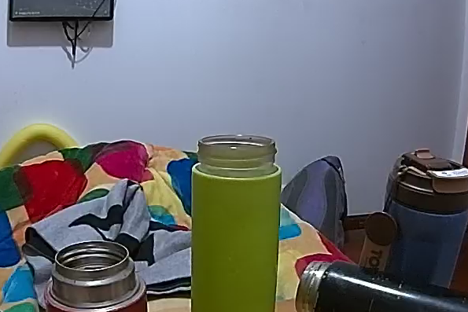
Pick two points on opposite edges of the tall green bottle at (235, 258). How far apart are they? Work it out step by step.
Physical span ≈ 5.9 cm
Endpoints: (192, 258), (277, 259)
Span in pixels = √((277 − 192)² + (259 − 258)²) = 85 px
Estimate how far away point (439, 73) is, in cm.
232.0
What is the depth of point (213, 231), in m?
0.322
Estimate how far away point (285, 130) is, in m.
2.166
